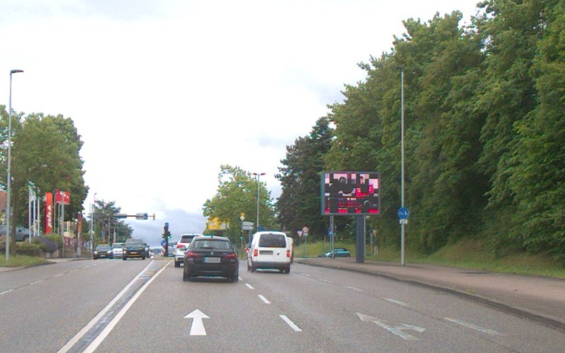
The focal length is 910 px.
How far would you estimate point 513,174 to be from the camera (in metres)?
38.8

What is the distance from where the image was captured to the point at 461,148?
156ft

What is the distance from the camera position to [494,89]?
139 feet

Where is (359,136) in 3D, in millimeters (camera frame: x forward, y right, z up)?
(69174, 5677, 2848)

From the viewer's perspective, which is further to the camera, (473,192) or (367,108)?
(367,108)

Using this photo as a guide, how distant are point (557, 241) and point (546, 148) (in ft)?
13.7

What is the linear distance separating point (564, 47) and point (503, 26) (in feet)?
22.0

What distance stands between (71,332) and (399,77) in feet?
160

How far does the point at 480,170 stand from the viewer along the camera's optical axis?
47.4 m

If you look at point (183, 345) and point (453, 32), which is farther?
point (453, 32)

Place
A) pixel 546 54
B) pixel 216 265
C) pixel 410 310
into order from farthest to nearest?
pixel 546 54
pixel 216 265
pixel 410 310

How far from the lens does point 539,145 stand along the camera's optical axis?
1517 inches

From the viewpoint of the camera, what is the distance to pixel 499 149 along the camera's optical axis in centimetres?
4412

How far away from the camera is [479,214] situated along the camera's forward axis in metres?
53.7

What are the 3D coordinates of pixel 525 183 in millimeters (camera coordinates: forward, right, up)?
(38877, 10078, -326)

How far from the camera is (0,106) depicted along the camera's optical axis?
2077 inches

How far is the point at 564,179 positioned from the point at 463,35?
15287 mm

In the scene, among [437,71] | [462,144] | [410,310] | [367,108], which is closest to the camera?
[410,310]

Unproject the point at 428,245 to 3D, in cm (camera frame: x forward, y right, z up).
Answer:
(6243, 984, -448)

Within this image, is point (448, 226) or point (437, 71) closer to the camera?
point (437, 71)

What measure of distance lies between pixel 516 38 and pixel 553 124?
903 centimetres

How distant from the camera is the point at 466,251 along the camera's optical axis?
53.8 metres

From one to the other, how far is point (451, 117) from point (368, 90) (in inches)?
894
